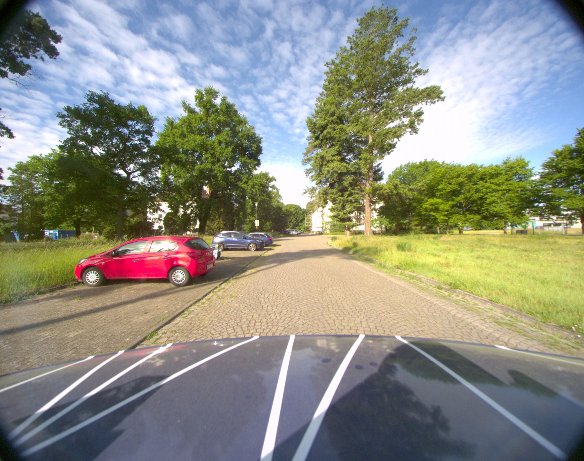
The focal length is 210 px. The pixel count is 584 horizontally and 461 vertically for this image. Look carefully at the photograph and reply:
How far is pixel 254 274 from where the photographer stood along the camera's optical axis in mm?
8009

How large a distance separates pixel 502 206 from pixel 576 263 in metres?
21.8

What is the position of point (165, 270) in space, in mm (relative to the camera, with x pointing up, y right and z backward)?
(-1081, -3684, -5907)

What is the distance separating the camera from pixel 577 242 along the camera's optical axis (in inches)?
623

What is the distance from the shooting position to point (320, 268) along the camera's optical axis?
28.1 feet

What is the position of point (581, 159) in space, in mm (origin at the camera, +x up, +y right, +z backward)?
(6859, 27147, -19296)

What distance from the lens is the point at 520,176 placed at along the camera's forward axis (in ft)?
83.0

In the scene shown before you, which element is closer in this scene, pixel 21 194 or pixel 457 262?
pixel 457 262

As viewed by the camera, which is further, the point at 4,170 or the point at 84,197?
the point at 4,170

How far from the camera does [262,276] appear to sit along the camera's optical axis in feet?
25.0

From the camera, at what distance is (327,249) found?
16880 mm

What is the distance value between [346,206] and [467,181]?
60.1 ft

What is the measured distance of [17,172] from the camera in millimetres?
32422

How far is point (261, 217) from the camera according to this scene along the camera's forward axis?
75.7 m

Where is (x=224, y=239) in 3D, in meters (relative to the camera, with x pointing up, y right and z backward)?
(-0.54, -5.37, -16.15)

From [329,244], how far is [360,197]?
8508 mm

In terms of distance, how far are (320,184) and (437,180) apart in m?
17.5

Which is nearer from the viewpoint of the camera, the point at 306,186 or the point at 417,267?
the point at 417,267

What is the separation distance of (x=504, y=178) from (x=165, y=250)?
36.8 meters

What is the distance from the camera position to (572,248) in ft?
38.8

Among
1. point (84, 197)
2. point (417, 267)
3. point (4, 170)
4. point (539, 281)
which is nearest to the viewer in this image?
point (539, 281)

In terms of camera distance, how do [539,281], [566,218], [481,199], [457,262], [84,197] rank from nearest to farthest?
[539,281] < [457,262] < [566,218] < [84,197] < [481,199]

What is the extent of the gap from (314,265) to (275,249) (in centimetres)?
973
